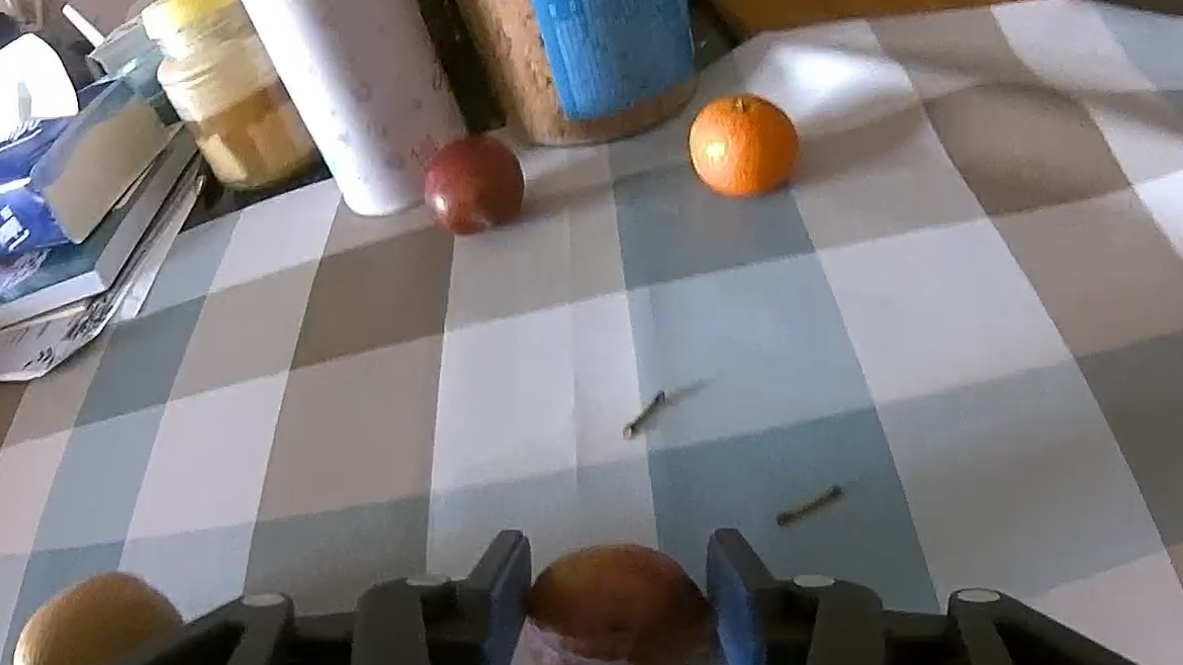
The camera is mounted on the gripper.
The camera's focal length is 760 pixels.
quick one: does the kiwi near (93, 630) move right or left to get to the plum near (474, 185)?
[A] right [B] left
[A]
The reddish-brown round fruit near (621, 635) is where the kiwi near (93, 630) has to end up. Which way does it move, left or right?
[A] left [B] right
[B]
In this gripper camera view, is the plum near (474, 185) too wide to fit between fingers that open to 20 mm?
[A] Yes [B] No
[A]
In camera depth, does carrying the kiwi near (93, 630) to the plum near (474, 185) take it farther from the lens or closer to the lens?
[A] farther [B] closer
[A]
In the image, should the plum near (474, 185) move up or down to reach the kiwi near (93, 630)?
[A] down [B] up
[A]
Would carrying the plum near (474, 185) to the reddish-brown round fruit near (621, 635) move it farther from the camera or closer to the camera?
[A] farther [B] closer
[B]
